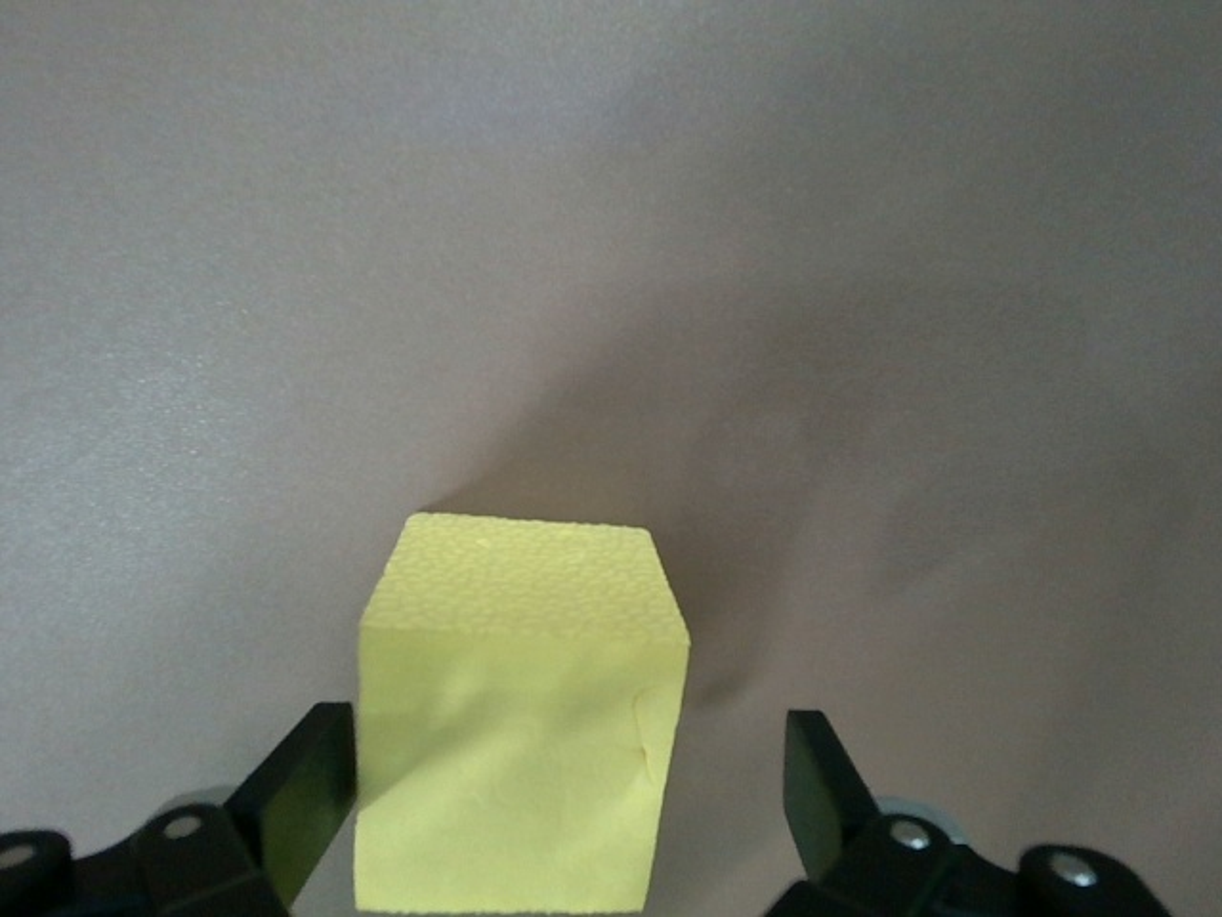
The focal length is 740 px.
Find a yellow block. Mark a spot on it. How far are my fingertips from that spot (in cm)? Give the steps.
Where the fingertips would meet: pixel (570, 746), depth ≈ 16.4 cm
Yellow block: pixel (524, 644), depth ≈ 13.0 cm
Ahead = object depth - fingertip depth = 13.0 - 16.4 = -3.4 cm
Right of the fingertips ≈ -0.6 cm
Down from the fingertips ≈ -3.1 cm
Distance = √(ahead² + right² + down²) = √((-3.4)² + (-0.6)² + (-3.1)²) = 4.6 cm
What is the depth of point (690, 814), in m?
0.212
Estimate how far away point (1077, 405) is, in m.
0.190
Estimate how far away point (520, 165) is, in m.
0.163
